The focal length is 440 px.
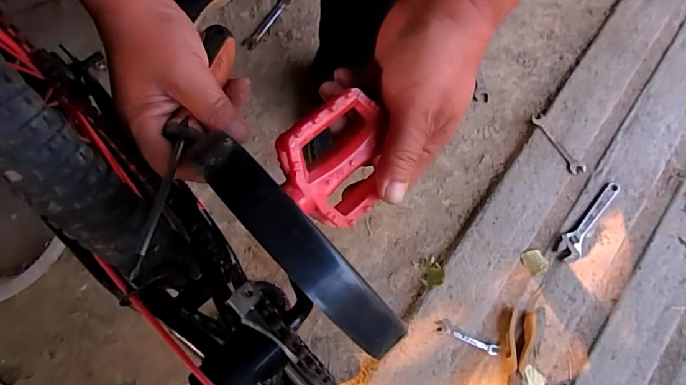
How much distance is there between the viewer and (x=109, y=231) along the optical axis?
312mm

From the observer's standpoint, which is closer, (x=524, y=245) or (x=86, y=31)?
(x=524, y=245)

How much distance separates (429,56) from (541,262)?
71.8cm

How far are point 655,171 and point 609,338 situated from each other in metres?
0.36

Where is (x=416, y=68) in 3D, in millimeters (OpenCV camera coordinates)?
(43, -72, 254)

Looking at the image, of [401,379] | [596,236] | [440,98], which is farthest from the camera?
[596,236]

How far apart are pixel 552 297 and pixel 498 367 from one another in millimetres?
171

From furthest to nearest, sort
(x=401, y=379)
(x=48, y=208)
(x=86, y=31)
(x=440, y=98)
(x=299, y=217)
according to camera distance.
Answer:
(x=86, y=31) → (x=401, y=379) → (x=48, y=208) → (x=440, y=98) → (x=299, y=217)

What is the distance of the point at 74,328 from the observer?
81.1 cm

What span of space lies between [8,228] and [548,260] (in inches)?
41.26

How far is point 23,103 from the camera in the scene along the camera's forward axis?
0.855 ft

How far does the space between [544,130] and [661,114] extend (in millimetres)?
259

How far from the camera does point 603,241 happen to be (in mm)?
858

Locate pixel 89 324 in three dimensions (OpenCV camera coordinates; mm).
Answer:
(-471, 245, 815)

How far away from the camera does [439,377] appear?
2.587 ft

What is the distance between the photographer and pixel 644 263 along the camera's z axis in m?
0.85

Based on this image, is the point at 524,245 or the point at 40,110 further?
the point at 524,245

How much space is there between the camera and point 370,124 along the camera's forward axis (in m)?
0.28

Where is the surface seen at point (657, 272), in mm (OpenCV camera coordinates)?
(607, 154, 848)

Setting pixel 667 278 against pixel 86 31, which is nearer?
pixel 667 278

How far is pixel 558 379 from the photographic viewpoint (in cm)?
79.1

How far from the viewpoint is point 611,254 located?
0.85 metres

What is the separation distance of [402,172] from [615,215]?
78.6 cm
